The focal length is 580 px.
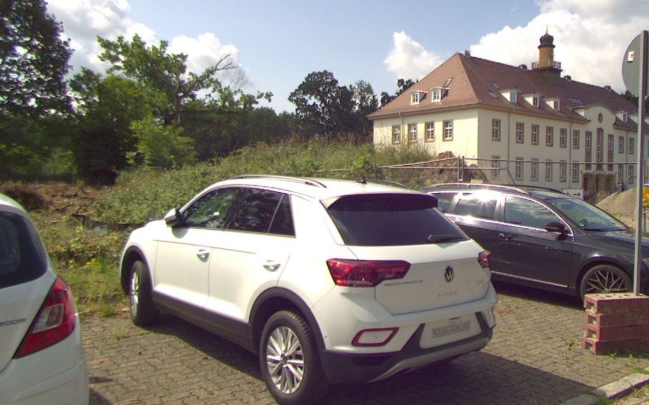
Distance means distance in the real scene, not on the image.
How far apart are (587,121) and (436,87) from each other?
70.2 ft

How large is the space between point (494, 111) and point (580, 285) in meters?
55.0

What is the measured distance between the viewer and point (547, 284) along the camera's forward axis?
7.45 metres

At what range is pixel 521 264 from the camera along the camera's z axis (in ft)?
25.1

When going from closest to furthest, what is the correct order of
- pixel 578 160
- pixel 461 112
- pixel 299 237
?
pixel 299 237 < pixel 461 112 < pixel 578 160

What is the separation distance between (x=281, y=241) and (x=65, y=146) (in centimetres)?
5192

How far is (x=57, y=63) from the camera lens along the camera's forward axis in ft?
159

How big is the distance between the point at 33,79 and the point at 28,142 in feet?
23.6

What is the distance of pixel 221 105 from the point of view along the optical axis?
6467 cm

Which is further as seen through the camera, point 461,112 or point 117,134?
point 461,112

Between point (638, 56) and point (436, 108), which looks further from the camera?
point (436, 108)

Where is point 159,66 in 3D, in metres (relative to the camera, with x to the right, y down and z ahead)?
(-18.56, -14.83, 66.68)

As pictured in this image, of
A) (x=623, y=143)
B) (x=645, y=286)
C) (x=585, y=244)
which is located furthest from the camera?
(x=623, y=143)

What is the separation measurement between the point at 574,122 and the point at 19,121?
58809 mm

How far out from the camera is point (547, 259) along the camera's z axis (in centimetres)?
738

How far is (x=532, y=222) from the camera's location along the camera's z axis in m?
8.87

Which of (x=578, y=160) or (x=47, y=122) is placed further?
(x=578, y=160)

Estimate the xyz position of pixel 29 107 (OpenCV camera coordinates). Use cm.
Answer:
(-2433, -764, 4928)

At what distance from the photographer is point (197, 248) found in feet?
16.7

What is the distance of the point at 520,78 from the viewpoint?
70.4 m

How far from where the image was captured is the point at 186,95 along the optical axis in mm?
68998

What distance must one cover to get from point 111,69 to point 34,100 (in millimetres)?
17735

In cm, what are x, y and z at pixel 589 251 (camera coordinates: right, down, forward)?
(329, 59, 704)
